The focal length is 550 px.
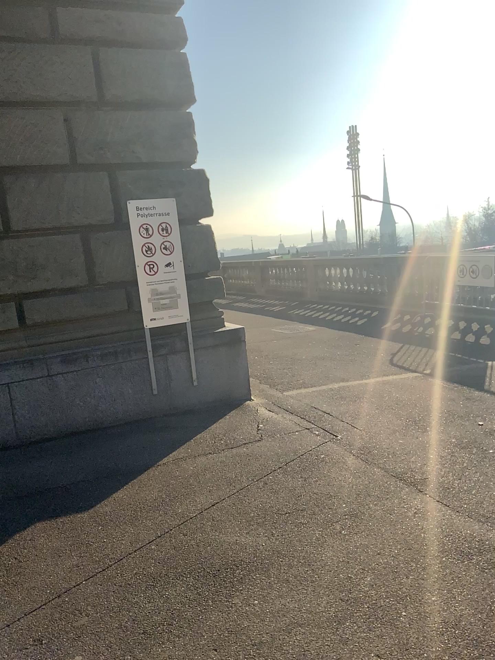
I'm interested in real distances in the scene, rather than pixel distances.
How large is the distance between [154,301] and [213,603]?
2.94m

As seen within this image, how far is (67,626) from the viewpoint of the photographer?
228 centimetres

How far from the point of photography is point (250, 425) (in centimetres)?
458

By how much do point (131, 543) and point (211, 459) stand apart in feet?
3.68

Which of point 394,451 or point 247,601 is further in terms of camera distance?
point 394,451

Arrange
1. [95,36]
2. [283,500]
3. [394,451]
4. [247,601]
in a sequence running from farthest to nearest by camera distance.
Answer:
[95,36] → [394,451] → [283,500] → [247,601]

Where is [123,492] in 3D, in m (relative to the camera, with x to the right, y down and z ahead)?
(-0.77, 1.07, 3.46)

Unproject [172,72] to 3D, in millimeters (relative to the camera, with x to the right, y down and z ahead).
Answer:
(-652, -2220, 4855)

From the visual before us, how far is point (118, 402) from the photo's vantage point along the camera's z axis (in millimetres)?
4836

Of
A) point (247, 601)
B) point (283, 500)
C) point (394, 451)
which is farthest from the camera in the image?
point (394, 451)

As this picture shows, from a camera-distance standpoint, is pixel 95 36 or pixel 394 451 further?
pixel 95 36

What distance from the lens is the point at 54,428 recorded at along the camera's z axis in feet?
14.9

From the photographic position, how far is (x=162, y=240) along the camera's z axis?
4.80 m

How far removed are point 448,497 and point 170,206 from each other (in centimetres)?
317

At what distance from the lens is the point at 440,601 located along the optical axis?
2266 millimetres

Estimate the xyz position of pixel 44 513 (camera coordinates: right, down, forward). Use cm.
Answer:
(-120, 113, 326)

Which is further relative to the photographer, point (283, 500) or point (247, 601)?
point (283, 500)

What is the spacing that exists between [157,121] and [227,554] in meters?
3.68

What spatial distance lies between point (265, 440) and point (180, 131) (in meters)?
2.84

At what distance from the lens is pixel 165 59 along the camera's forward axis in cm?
481

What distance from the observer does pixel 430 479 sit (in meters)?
3.21

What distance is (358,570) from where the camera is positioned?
8.25 feet

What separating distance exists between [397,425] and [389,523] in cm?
160
